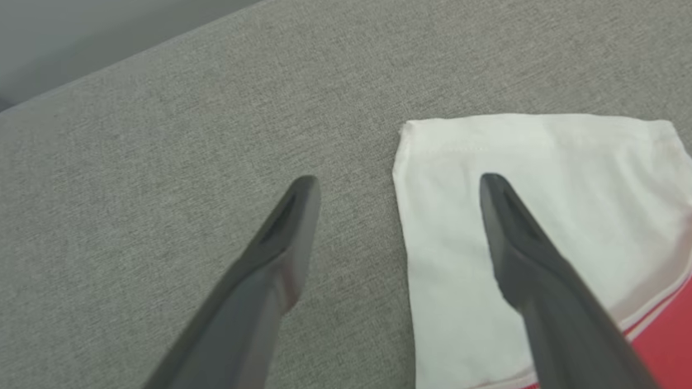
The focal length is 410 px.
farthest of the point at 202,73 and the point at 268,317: the point at 202,73
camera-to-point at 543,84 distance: 18.2 cm
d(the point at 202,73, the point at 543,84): 17.0 cm
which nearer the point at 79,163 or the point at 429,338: the point at 429,338
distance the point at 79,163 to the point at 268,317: 17.1 cm
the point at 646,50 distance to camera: 18.0 cm
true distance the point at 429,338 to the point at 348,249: 4.9 cm
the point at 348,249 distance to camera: 17.6 cm
